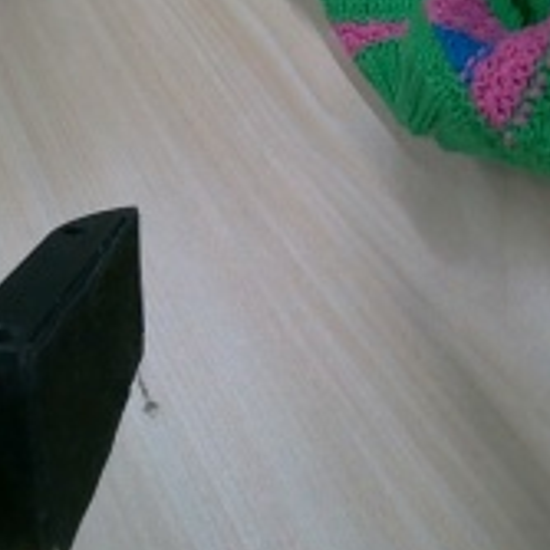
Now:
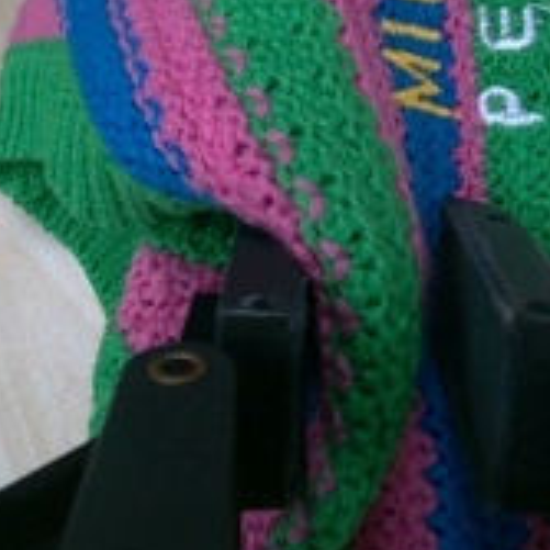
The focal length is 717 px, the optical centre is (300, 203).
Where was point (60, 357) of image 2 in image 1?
out of view
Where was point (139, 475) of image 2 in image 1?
on the gripper
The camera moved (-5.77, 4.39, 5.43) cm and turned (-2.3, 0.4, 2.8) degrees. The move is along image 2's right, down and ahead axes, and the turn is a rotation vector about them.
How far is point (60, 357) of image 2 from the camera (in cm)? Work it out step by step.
In image 1: out of view, so can't triangulate
Estimated depth ≈ 15.4 cm
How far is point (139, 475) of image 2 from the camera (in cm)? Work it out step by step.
In image 1: it moves with the camera, so can't triangulate
Estimated depth ≈ 5.4 cm
